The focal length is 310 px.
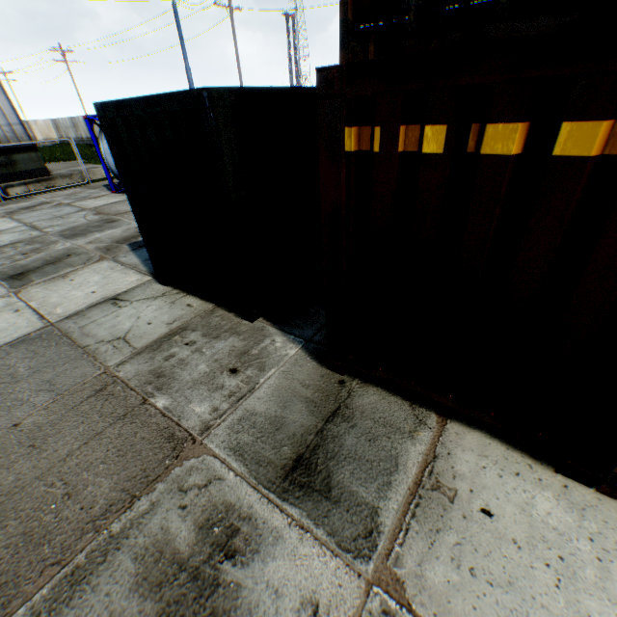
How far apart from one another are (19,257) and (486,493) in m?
10.7

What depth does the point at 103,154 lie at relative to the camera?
13.0 m

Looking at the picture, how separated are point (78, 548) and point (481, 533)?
3115 millimetres

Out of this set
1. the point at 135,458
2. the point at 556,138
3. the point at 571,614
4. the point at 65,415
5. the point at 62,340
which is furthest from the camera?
the point at 62,340

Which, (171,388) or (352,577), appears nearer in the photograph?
(352,577)

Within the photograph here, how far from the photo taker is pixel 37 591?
2.21 m

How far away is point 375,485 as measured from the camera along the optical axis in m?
2.68

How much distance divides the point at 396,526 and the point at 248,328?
315cm

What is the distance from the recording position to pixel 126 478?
2.86 meters

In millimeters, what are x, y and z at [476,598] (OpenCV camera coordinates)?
(1112, 1915, 2039)

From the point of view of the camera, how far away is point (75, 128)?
47.3m

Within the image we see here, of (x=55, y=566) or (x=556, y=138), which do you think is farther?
(x=55, y=566)

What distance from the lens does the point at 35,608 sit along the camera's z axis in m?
2.13

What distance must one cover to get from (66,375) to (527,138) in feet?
17.6

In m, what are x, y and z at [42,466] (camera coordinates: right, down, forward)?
(-2.59, 1.54, 3.01)

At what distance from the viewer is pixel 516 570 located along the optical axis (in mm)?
2145

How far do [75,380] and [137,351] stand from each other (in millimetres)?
772

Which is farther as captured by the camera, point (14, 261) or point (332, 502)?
point (14, 261)

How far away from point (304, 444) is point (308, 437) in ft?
0.30

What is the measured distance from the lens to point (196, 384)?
381 centimetres

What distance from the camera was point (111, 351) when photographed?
4.45 m

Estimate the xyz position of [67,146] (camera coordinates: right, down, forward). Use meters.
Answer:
(-34.69, -23.33, 44.31)

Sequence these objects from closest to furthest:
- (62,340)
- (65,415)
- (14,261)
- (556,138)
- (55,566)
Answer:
1. (556,138)
2. (55,566)
3. (65,415)
4. (62,340)
5. (14,261)
